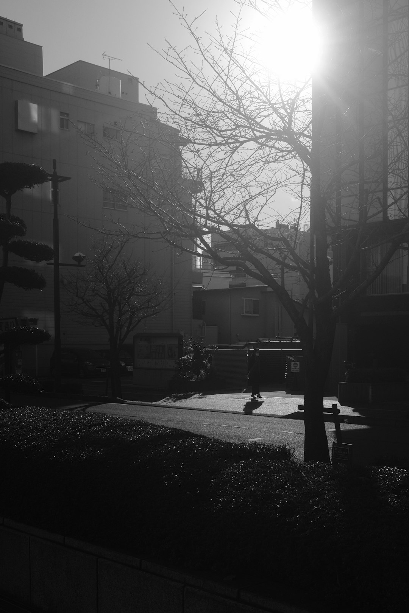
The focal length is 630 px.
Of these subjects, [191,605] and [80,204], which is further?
[80,204]

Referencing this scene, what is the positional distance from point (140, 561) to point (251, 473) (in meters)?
1.14

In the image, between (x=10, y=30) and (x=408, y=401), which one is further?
(x=10, y=30)

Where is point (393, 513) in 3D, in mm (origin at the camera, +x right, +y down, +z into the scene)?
(1159, 1270, 3879)

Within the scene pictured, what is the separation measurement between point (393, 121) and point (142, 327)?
41673mm

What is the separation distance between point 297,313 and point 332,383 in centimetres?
2110

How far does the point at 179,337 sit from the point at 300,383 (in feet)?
19.2

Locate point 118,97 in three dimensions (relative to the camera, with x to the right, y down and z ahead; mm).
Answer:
(-6607, -16046, 48469)

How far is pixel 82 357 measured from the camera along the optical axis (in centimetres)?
3688

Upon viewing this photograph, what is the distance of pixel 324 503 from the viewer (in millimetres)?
4152

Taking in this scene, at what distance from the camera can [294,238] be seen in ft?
28.2

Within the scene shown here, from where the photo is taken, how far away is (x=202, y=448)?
18.5ft

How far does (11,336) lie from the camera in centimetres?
2031

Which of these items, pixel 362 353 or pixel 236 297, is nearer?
pixel 362 353

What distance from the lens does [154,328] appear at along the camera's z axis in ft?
161

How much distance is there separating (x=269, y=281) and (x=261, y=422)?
1026cm

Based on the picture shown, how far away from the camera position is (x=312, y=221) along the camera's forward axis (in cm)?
732

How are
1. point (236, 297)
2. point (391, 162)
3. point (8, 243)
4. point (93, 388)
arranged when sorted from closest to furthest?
point (391, 162)
point (8, 243)
point (93, 388)
point (236, 297)

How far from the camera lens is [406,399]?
21766 millimetres

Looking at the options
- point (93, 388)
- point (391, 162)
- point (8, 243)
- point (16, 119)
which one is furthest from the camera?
point (16, 119)

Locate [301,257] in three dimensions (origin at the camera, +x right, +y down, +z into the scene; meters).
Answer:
(1.51, -0.77, 9.84)

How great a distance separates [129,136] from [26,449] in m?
4.26

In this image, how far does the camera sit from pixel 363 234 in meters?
7.20
